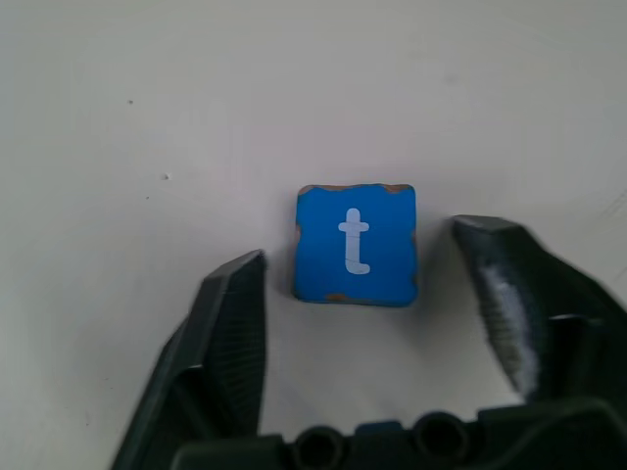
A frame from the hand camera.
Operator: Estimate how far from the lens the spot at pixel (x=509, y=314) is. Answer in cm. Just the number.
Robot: 7.3
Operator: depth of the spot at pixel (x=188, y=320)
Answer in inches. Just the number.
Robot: 2.8
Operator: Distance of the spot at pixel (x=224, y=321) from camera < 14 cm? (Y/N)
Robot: Y
